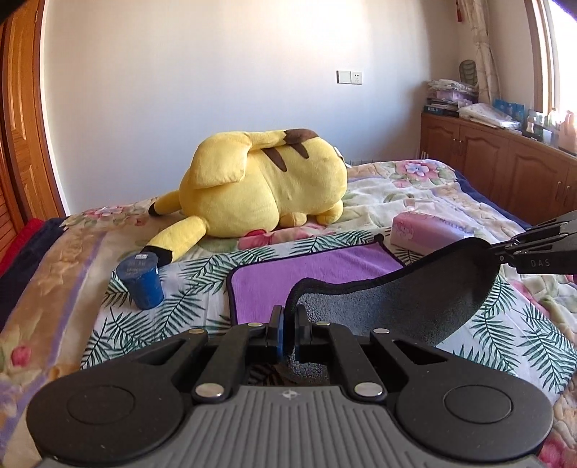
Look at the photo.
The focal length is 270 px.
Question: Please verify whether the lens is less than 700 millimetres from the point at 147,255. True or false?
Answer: True.

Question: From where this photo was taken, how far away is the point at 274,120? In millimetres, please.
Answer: 1394 millimetres.

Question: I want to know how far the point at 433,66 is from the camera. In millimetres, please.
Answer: 1362 millimetres.

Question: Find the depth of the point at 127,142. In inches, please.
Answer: 48.1 inches.

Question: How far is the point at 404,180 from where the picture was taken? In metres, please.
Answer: 0.833 metres.

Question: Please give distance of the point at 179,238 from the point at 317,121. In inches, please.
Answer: 50.5 inches.

